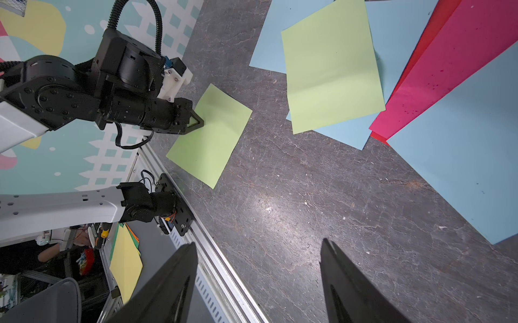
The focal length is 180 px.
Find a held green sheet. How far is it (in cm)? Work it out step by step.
Location: (210, 136)
Opposite edges: (189, 173), (234, 98)
Size in pixels = √((234 - 189)² + (173 - 98)²) = 87 px
Actual size ≈ 23.6 cm
Depth = focal length · actual size / size in pixels = 180 · 23.6 / 87 = 48.8 cm
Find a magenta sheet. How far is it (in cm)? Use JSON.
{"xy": [448, 70], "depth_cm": 23.8}
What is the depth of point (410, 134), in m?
0.25
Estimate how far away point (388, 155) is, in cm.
26.8
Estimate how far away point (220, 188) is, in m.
0.45
